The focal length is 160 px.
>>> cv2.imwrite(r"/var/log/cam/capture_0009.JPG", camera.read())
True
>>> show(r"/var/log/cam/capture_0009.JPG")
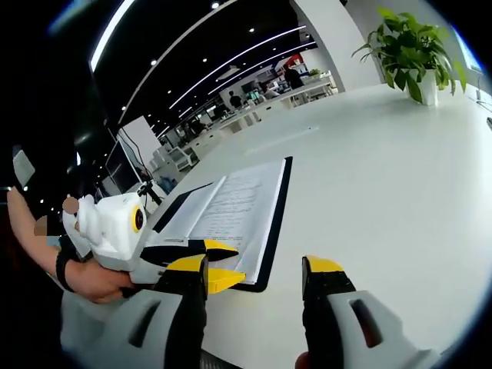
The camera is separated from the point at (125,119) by 3.25 m.
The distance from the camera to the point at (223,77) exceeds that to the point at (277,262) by 4.69 m.
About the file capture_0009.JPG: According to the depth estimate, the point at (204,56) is 3.08 m from the camera.
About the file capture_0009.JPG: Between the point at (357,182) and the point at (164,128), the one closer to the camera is the point at (357,182).
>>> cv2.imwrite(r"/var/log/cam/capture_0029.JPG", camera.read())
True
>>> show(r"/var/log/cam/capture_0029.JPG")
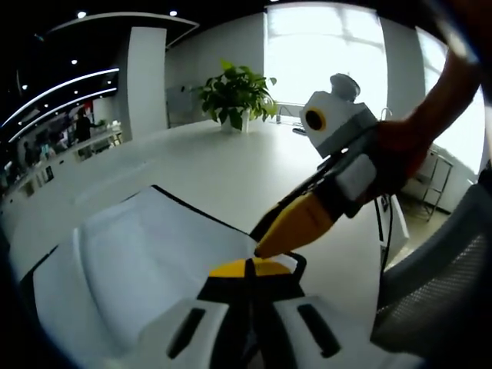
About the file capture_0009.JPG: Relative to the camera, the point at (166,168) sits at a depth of 3.55 m.
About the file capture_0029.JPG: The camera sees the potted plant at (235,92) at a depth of 0.62 m.
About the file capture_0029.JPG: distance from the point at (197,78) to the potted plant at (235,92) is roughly 2.70 m
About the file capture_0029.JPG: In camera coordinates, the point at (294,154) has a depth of 0.47 m.
